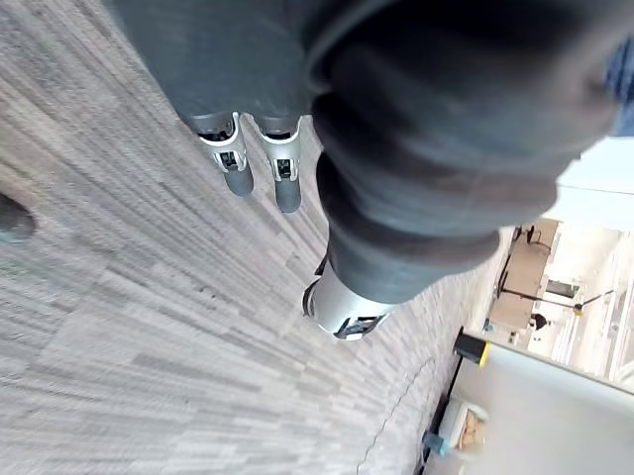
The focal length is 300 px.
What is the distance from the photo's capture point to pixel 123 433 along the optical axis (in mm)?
669

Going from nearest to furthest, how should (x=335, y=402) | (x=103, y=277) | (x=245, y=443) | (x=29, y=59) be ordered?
(x=29, y=59) → (x=103, y=277) → (x=245, y=443) → (x=335, y=402)

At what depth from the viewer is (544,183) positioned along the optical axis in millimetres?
64

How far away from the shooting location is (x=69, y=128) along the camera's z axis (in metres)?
0.464

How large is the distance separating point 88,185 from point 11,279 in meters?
0.184

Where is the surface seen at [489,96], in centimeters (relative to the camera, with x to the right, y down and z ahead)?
(2.6, -2.4, 4.7)

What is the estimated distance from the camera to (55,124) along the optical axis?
449 millimetres

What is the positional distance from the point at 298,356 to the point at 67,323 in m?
0.757

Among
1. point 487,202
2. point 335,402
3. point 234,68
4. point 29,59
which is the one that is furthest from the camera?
point 335,402

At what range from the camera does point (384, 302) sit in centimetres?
11.5

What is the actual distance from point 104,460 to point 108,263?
1.492 ft

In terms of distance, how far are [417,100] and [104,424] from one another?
0.854 m

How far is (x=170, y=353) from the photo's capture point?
711 millimetres

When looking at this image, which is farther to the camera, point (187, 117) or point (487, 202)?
point (187, 117)

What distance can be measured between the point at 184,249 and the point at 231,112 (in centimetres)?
63.1

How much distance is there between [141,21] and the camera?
0.093m

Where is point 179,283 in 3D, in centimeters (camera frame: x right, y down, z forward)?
(-33.0, 8.1, 67.9)

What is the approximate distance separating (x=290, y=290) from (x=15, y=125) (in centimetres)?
73.8

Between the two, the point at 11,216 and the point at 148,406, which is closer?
the point at 11,216

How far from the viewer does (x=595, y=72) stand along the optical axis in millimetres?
48

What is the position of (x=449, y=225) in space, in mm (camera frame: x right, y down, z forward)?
(30, -6, 72)

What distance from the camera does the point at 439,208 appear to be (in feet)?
0.216

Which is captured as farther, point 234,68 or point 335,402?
point 335,402
